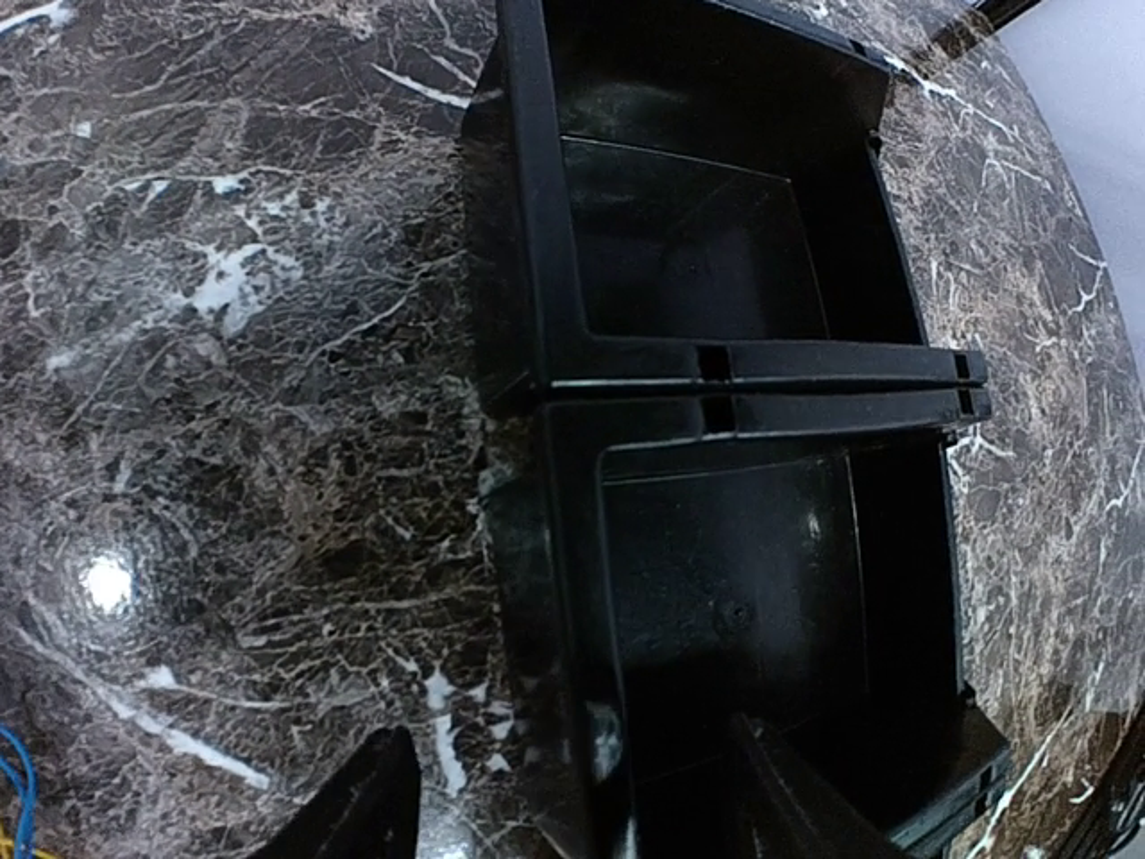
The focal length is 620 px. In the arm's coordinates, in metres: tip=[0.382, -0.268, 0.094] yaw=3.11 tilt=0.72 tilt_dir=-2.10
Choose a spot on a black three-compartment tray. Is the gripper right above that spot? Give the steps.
Black three-compartment tray: pixel (725, 555)
Spot straight below the gripper: (572, 757)
Error right in the image ≈ 0.084 m
Error up in the image ≈ 0.033 m
Image right, in the arm's axes = (cos(yaw), sin(yaw)) = (cos(3.11), sin(3.11)) = (-1.000, 0.032)
Image up, in the arm's axes = (-sin(yaw), cos(yaw)) = (-0.032, -1.000)
Move = error right × image right + error up × image up = 0.084 × (-1.000, 0.032) + 0.033 × (-0.032, -1.000) = (-0.085, -0.030) m
Target = tip + move = (0.382, -0.268) + (-0.085, -0.030) = (0.297, -0.298) m
Length of the move = √((-0.085)² + (-0.030)²) = 0.090 m
Lined up (within 0.02 m)? 0.090 ≥ 0.02, so no
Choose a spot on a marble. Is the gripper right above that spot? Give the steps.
Marble: pixel (247, 580)
Spot straight below the gripper: (572, 757)
Error right in the image ≈ -0.061 m
Error up in the image ≈ 0.026 m
Image right, in the arm's axes = (cos(yaw), sin(yaw)) = (cos(3.11), sin(3.11)) = (-1.000, 0.032)
Image up, in the arm's axes = (-sin(yaw), cos(yaw)) = (-0.032, -1.000)
Move = error right × image right + error up × image up = -0.061 × (-1.000, 0.032) + 0.026 × (-0.032, -1.000) = (0.060, -0.028) m
Target = tip + move = (0.382, -0.268) + (0.060, -0.028) = (0.442, -0.296) m
Length of the move = √(0.060² + (-0.028)²) = 0.066 m
Lined up (within 0.02 m)? 0.066 ≥ 0.02, so no
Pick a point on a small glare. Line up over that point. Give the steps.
Small glare: pixel (110, 577)
Spot straight below the gripper: (572, 757)
Error right in the image ≈ -0.102 m
Error up in the image ≈ 0.024 m
Image right, in the arm's axes = (cos(yaw), sin(yaw)) = (cos(3.11), sin(3.11)) = (-1.000, 0.032)
Image up, in the arm's axes = (-sin(yaw), cos(yaw)) = (-0.032, -1.000)
Move = error right × image right + error up × image up = -0.102 × (-1.000, 0.032) + 0.024 × (-0.032, -1.000) = (0.101, -0.027) m
Target = tip + move = (0.382, -0.268) + (0.101, -0.027) = (0.483, -0.295) m
Length of the move = √(0.101² + (-0.027)²) = 0.105 m
Already lined up (within 0.02 m)? 0.105 ≥ 0.02, so no
